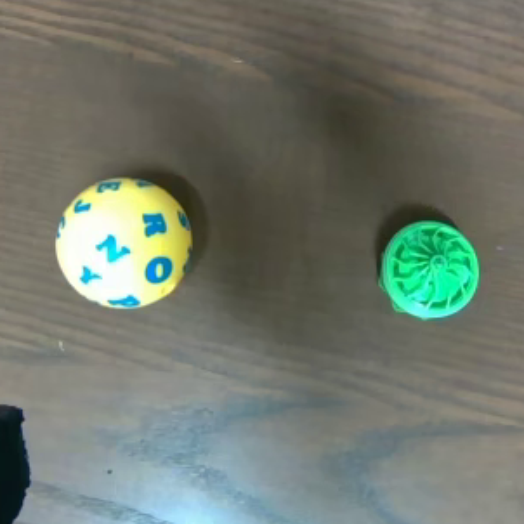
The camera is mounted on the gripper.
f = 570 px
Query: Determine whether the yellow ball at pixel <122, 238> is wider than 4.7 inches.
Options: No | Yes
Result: No
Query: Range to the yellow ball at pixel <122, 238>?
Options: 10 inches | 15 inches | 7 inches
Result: 10 inches
